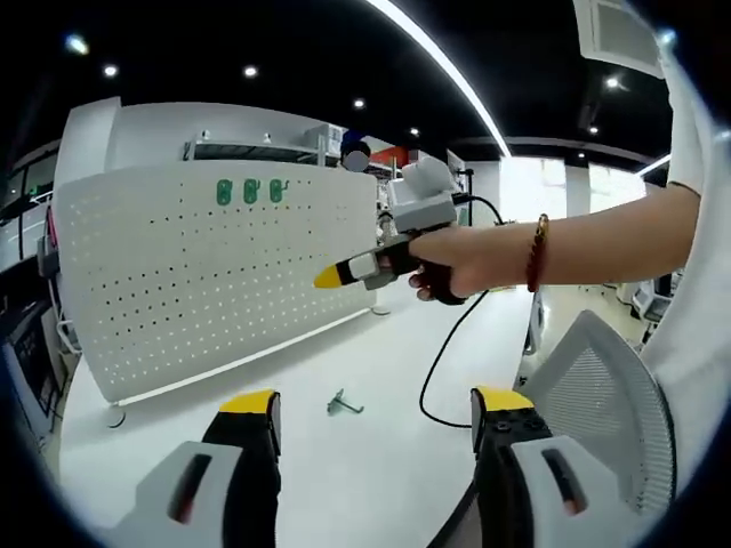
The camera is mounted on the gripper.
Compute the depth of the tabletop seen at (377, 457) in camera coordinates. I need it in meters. The camera is 0.228 m from the tabletop seen at (377, 457).
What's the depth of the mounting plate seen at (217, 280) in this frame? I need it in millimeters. 348 mm or so.
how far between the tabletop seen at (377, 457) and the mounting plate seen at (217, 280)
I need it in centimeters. About 35.8 cm.
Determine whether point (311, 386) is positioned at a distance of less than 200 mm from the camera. no
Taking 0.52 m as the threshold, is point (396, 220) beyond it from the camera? no
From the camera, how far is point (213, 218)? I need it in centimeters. It's about 32.2 cm away.
